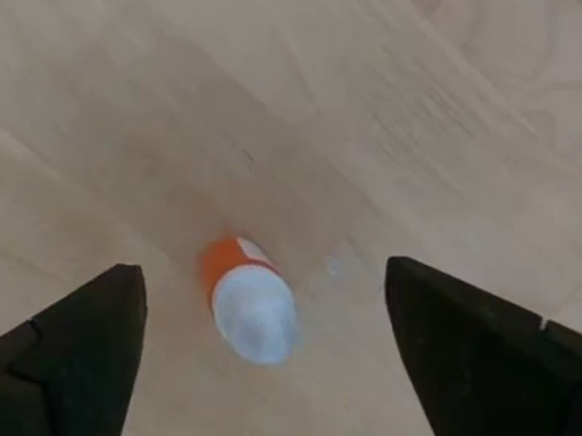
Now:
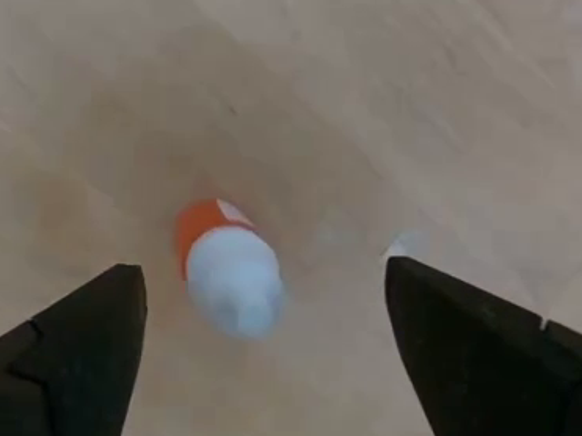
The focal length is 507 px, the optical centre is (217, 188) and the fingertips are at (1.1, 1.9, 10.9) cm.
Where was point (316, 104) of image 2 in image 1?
[321, 149]
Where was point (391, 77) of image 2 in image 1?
[390, 126]
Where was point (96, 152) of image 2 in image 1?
[129, 195]
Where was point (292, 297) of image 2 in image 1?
[304, 325]
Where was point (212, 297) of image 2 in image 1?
[235, 327]
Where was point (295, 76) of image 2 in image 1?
[303, 124]
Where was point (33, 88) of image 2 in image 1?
[75, 138]
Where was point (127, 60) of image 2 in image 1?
[155, 113]
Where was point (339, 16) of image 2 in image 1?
[342, 72]
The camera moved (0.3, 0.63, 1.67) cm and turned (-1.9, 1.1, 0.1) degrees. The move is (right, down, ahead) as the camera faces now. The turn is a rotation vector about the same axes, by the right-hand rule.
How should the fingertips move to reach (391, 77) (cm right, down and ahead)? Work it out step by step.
Match in image 1: (390, 126)
Lens distortion: small
Corrected for the turn = (390, 126) rotated by (1.9, -1.1, -0.1) degrees = (380, 109)
Shift in y = 109 - 77 = 32 px
Pixels from centre = 109 - 188 = -79 px
Depth = (focal length * move down - pixels from centre * move ahead) / shift = (507 * 0.63 - (-79) * 1.67) / 32 = (319.41 - (-131.93)) / 32 = 451.34 / 32 = 14.1 cm
Right of the camera = (x - centre x) * depth / focal length = (391 - 217) * 14.1 / 507 = 4.8 cm
Down from the camera = (y - centre y) * depth / focal length = (77 - 188) * 14.1 / 507 = -3.1 cm
From the fingertips = (right, down, depth) - fingertips = (4.8, -3.1, 14.1) - (1.1, 1.9, 10.9) = (3.7, -5.0, 3.2) cm
Between the fingers? no
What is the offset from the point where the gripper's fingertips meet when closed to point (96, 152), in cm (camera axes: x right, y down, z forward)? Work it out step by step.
Match in image 1: (129, 195)
Lens distortion: small
Corrected for the turn = (129, 195) rotated by (1.9, -1.1, -0.1) degrees = (119, 178)
Shift in y = 178 - 152 = 26 px
Pixels from centre = 178 - 188 = -10 px
Depth = (focal length * move down - pixels from centre * move ahead) / shift = (507 * 0.63 - (-10) * 1.67) / 26 = (319.41 - (-16.7)) / 26 = 336.11 / 26 = 12.9 cm
Right of the camera = (x - centre x) * depth / focal length = (96 - 217) * 12.9 / 507 = -3.1 cm
Down from the camera = (y - centre y) * depth / focal length = (152 - 188) * 12.9 / 507 = -0.9 cm
From the fingertips = (right, down, depth) - fingertips = (-3.1, -0.9, 12.9) - (1.1, 1.9, 10.9) = (-4.2, -2.8, 2.0) cm
Between the fingers? no
